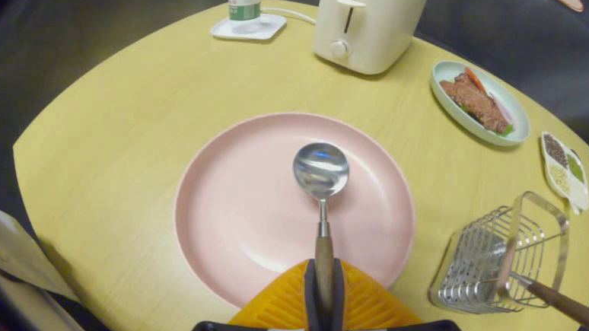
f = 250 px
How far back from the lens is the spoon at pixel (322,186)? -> 7.7 inches
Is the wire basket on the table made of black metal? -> No, it's silver.
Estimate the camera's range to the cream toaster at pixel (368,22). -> 10.3 inches
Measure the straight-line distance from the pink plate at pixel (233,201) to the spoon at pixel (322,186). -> 3.4 inches
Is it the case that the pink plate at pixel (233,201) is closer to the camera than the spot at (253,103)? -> Yes
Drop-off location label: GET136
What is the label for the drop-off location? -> The drop-off location label is GET136.
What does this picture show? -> A gripper holds a wooden-handled metal spoon over a pink plate on a yellowish table, with a toaster, a dish of food, a small dish of seasonings and a wire basket around it.
